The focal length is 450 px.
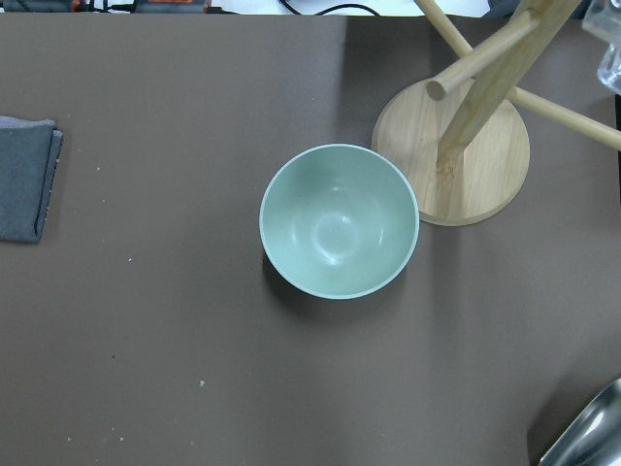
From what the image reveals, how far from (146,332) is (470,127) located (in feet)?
1.129

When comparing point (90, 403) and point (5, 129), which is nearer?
point (90, 403)

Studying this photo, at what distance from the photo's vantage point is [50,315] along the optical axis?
437mm

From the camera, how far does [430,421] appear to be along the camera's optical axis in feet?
1.313

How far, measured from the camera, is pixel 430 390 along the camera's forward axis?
1.329 ft

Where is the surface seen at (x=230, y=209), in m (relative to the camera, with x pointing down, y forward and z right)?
(-0.022, 0.448, -0.081)

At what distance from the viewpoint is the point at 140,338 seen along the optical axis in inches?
16.87

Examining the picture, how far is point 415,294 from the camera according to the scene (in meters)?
0.422

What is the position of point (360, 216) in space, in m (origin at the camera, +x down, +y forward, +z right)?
(-0.014, 0.428, 0.046)

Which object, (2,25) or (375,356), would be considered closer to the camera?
(375,356)

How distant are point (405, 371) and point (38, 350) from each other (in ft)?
1.147

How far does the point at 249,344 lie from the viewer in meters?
0.422

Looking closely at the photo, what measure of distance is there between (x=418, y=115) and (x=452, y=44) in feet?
0.459

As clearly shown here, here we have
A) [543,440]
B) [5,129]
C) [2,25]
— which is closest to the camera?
[543,440]

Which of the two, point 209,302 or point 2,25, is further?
point 2,25

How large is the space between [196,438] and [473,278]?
29.5cm

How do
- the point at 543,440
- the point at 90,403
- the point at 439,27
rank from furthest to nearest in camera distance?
the point at 90,403 → the point at 543,440 → the point at 439,27

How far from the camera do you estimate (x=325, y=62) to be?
18.58 inches

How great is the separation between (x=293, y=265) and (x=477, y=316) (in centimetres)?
17.7

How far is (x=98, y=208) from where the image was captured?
0.455m

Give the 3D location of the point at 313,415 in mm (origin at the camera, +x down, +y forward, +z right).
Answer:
(166, 407, 2)

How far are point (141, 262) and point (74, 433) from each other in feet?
0.550

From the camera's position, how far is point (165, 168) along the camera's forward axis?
0.459 meters
